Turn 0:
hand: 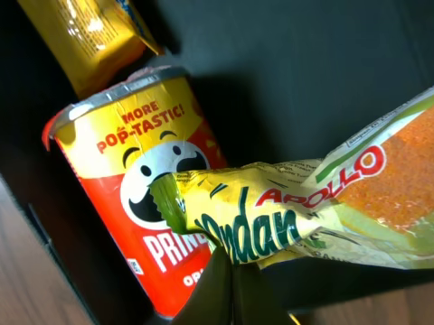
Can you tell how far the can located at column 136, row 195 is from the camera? 4.6 inches
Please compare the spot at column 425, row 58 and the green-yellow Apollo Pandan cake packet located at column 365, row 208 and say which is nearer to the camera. The green-yellow Apollo Pandan cake packet located at column 365, row 208
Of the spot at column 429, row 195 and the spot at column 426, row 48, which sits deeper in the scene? The spot at column 426, row 48
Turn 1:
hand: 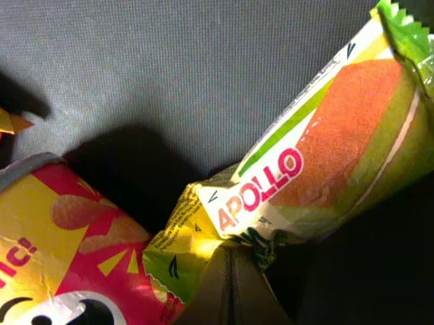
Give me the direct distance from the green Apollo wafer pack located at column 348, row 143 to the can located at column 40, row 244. 3.4 inches
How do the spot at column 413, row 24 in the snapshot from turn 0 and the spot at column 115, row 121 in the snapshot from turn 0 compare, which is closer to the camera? The spot at column 115, row 121 in the snapshot from turn 0
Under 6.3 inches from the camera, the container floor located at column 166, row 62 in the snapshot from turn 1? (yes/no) Yes
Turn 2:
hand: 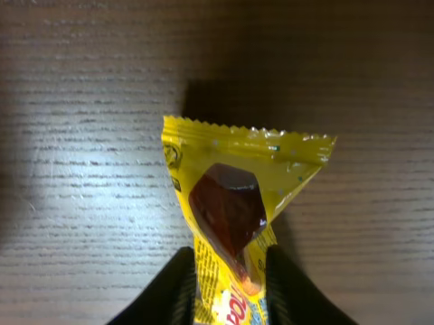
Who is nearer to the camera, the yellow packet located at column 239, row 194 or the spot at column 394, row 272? The yellow packet located at column 239, row 194
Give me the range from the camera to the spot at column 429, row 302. 6.5 inches
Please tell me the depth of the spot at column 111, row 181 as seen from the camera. 4.8 inches
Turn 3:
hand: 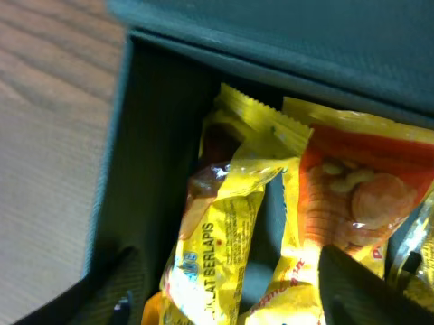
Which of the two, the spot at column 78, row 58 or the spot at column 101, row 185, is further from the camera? The spot at column 78, row 58
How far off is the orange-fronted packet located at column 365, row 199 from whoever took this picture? 4.0 inches
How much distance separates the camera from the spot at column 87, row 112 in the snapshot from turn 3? 6.5 inches
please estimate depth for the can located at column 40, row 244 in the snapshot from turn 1 3.1 inches
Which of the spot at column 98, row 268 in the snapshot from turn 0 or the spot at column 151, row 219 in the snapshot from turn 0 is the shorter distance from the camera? The spot at column 151, row 219 in the snapshot from turn 0
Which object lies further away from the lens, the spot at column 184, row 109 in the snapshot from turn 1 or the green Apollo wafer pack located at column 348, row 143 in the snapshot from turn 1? The spot at column 184, row 109 in the snapshot from turn 1
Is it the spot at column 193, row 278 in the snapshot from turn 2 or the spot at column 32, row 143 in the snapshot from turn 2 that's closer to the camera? The spot at column 193, row 278 in the snapshot from turn 2
